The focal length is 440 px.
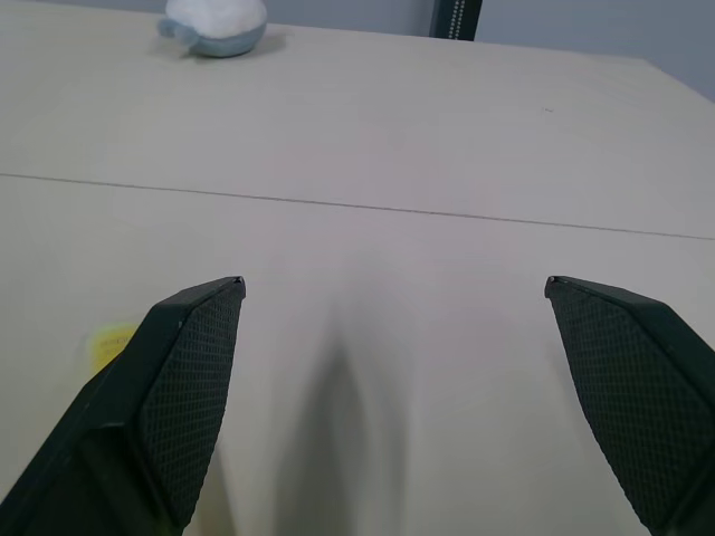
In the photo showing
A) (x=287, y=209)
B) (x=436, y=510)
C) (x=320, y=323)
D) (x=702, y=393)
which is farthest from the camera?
(x=287, y=209)

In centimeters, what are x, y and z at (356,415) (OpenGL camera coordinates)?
(0.2, -4.9, -14.4)

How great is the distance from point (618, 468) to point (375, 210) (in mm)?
185

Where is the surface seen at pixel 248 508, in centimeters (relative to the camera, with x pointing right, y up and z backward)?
(-2.8, -6.6, -11.9)

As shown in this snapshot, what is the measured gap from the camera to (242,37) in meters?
0.409

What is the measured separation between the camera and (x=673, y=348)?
2.56 inches

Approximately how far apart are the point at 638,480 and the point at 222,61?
45.5 cm

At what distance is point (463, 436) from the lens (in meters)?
0.140

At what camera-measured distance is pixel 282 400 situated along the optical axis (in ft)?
0.478

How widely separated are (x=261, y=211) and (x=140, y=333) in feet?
0.565

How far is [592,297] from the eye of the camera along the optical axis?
0.085 metres

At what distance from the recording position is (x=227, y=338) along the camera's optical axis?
92 mm

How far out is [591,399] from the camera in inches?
3.28

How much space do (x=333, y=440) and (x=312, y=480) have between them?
0.014 meters

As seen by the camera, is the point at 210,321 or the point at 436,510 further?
the point at 436,510

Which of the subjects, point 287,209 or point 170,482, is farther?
point 287,209

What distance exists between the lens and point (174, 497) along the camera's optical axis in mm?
65

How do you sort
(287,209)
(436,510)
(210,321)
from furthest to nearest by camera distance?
(287,209) → (436,510) → (210,321)

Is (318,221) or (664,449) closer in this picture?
(664,449)

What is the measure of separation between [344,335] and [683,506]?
0.391ft

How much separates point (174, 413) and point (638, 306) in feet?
0.252

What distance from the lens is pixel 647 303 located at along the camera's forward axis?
75 mm

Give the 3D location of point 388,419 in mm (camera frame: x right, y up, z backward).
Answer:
(12, -50, -144)
